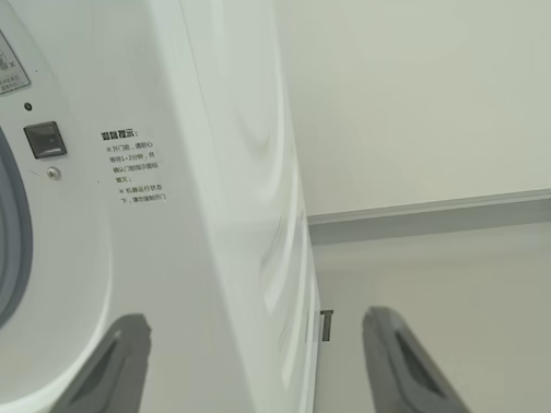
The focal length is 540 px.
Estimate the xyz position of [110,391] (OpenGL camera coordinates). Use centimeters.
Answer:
(-2.6, -3.0, -8.3)

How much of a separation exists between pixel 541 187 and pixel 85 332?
846 mm

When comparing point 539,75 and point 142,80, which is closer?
point 142,80

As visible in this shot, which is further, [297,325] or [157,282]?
[297,325]

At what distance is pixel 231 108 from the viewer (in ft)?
1.371

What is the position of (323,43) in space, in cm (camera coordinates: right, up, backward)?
(7.6, 25.3, -86.1)

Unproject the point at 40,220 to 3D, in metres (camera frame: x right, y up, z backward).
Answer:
(-0.166, -0.010, -0.377)

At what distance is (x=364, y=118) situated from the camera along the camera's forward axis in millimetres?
912

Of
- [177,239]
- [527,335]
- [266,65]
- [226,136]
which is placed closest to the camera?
[177,239]

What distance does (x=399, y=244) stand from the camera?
41.38 inches

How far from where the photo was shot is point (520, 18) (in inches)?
33.15

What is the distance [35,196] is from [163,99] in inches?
5.11

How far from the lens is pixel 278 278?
55.0 centimetres

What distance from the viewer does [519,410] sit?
66.3 centimetres

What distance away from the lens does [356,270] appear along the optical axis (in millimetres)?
1000

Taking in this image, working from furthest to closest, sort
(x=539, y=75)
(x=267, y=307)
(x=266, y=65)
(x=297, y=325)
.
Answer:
1. (x=539, y=75)
2. (x=297, y=325)
3. (x=266, y=65)
4. (x=267, y=307)

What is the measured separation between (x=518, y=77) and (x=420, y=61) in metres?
0.162

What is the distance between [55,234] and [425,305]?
655 millimetres

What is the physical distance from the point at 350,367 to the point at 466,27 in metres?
0.546

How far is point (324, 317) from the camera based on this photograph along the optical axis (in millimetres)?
885

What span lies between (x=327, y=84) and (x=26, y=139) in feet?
2.013

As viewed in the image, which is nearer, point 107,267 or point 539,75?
point 107,267

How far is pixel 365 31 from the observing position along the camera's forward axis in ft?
2.800
